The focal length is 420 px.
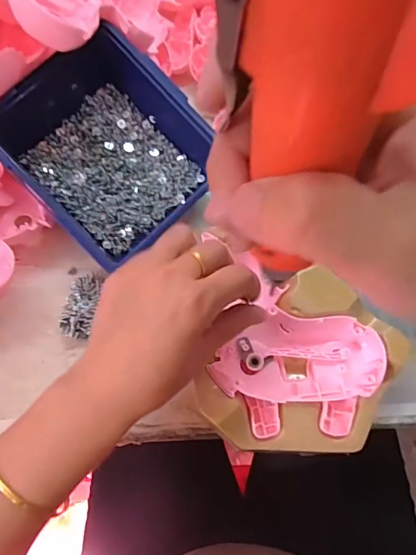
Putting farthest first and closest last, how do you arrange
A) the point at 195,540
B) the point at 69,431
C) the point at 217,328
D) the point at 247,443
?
the point at 195,540, the point at 247,443, the point at 217,328, the point at 69,431

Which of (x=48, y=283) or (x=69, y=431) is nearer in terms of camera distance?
(x=69, y=431)

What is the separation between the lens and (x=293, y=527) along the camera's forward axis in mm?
501

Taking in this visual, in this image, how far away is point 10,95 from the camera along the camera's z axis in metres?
0.32

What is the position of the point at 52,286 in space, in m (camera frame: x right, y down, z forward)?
(-0.141, 0.009, 0.364)

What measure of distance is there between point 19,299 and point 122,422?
196mm

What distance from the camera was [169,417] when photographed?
349mm

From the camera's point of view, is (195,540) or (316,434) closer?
(316,434)

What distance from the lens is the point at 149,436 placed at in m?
0.34

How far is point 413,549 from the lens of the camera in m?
0.48

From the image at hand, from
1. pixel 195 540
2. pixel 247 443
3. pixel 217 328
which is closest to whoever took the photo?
pixel 217 328

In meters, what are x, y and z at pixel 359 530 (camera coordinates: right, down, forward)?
(0.175, 0.297, 0.492)

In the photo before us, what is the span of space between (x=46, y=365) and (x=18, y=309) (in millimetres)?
58

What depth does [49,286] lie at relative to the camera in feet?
1.19

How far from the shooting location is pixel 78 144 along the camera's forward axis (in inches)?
14.60

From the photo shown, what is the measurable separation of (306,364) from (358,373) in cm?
3.8

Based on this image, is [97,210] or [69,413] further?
[97,210]

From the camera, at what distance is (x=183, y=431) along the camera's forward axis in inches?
13.41

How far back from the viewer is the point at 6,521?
0.22 meters

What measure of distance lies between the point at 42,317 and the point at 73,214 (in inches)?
3.77

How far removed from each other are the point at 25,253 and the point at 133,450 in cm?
28.0

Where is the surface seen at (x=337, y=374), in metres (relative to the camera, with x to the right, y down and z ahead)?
(0.098, 0.076, 0.331)

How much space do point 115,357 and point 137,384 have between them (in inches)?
0.85
